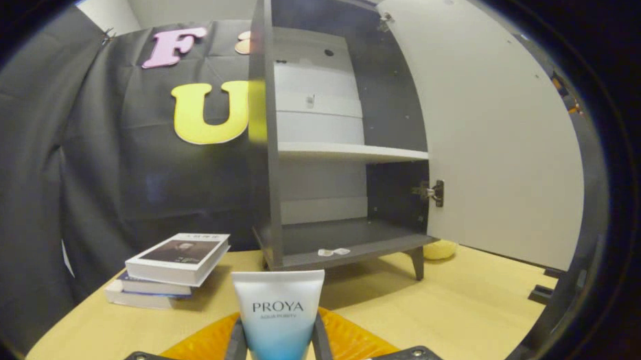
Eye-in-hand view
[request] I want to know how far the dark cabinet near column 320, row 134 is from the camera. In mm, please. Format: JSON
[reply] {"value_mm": 695}
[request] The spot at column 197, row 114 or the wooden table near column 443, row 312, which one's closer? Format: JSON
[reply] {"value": "wooden table near column 443, row 312"}
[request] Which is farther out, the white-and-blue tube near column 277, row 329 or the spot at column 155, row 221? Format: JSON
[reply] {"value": "spot at column 155, row 221"}
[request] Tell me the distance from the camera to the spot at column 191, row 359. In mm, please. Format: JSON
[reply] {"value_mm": 51}
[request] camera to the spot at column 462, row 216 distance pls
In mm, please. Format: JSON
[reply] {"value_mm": 391}
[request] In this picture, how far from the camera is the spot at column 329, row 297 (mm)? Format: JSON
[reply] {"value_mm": 434}
